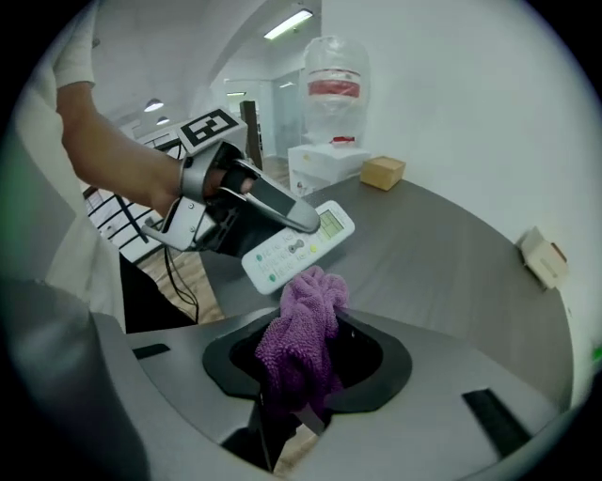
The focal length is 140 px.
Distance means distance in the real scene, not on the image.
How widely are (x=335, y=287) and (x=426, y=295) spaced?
185 millimetres

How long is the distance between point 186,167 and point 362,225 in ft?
1.026

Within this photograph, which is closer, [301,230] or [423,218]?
[301,230]

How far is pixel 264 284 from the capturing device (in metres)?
0.132

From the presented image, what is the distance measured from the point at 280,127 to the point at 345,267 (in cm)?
413.1

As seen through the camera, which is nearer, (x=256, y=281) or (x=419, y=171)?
(x=256, y=281)

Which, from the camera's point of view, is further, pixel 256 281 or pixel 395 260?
pixel 395 260

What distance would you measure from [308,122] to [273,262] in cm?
60.8

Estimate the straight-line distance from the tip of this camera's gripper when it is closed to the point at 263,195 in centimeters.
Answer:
9.8

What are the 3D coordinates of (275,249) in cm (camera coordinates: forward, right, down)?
(14.1, -3.3, 1.2)

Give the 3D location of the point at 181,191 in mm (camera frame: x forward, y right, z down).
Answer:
(103, -119, -44)

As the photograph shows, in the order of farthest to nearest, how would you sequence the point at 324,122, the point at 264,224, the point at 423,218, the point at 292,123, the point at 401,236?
the point at 292,123
the point at 324,122
the point at 423,218
the point at 401,236
the point at 264,224

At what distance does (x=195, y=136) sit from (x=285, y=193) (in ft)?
0.353

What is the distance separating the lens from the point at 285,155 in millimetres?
3502

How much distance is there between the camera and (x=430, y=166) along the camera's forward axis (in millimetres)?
447

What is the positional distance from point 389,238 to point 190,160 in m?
0.338

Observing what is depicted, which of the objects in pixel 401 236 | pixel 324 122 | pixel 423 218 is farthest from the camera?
pixel 324 122

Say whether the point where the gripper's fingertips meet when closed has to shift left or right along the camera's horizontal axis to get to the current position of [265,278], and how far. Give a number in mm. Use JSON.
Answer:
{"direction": "left", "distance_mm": 35}

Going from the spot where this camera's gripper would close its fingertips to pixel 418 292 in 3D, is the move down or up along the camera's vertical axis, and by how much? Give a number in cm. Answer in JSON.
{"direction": "down", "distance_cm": 3.4}

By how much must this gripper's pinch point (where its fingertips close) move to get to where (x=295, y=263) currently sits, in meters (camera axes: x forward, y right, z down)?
(0.033, -0.005, -0.027)

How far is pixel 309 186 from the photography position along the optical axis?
62.2cm

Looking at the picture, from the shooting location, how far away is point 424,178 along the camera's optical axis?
48.9cm

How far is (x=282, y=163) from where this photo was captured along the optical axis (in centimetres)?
305.3

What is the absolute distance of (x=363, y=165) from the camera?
0.455 metres

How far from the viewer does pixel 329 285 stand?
0.375 ft

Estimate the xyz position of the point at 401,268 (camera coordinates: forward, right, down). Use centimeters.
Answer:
(21.9, 16.3, 5.3)

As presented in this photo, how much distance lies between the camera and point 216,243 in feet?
0.507
